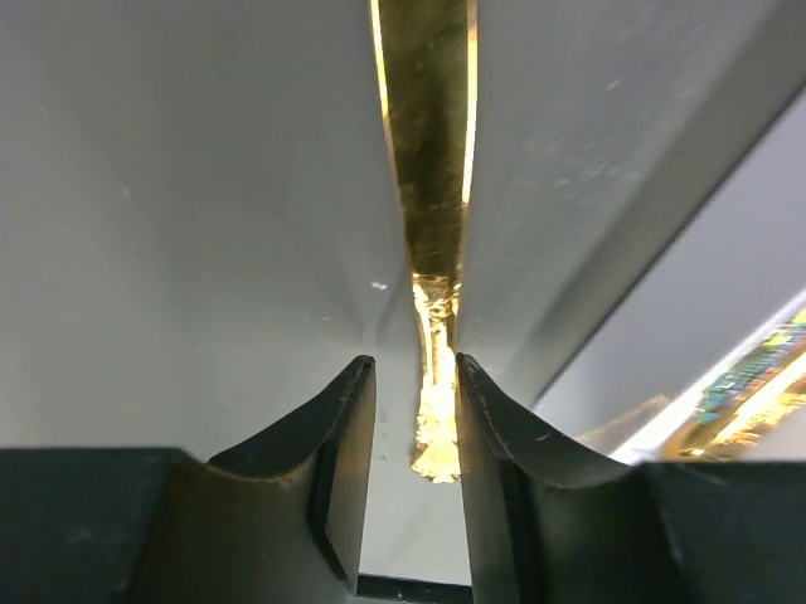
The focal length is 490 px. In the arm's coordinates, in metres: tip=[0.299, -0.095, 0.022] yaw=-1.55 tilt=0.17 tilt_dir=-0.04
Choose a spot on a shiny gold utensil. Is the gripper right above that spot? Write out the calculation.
Shiny gold utensil: at (426, 40)
Spot straight below the gripper: (412, 342)
Offset right in the image ~ 0.005 m
Offset up in the image ~ 0.088 m
Image right, in the arm's axes = (cos(yaw), sin(yaw)) = (cos(-1.55), sin(-1.55)) = (0.021, -1.000)
Image up, in the arm's axes = (-sin(yaw), cos(yaw)) = (1.000, 0.021)
Move = offset right * image right + offset up * image up = 0.005 * (0.021, -1.000) + 0.088 * (1.000, 0.021) = (0.088, -0.003) m
New position = tip + move = (0.299, -0.095) + (0.088, -0.003) = (0.387, -0.098) m
Length of the move = sqrt(0.088**2 + (-0.003)**2) = 0.088 m
Lined up (within 0.02 m)? 0.088 >= 0.02, so no
